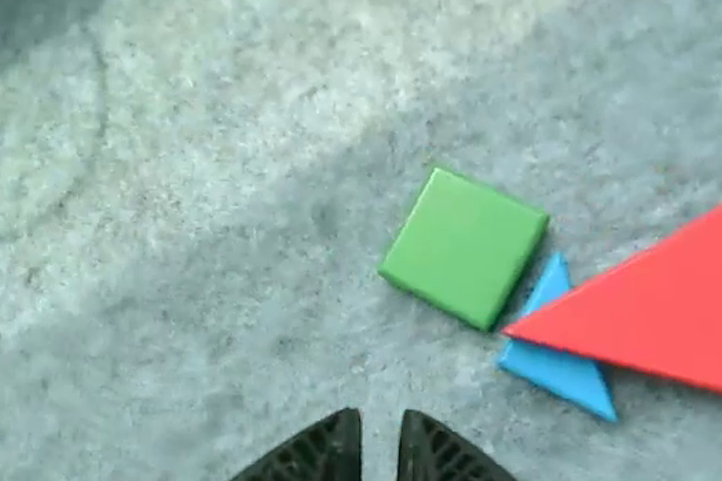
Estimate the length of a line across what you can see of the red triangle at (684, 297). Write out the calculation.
Physical size ≈ 4.2 cm
Endpoints: (664, 375), (707, 213)
Size in the image = √((707 − 664)² + (375 − 213)²) = 168 px
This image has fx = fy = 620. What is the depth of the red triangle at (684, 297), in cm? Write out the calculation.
Depth = focal length × physical size ÷ size in the image = 620 × 4.2 ÷ 168 = 15.5 cm
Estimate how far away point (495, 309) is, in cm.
16.7
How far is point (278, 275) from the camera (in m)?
0.193
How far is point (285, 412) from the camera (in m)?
0.189
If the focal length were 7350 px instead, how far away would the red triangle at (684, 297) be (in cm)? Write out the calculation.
Depth = focal length × physical size ÷ size in the image = 7350 × 4.2 ÷ 168 = 183.8 cm
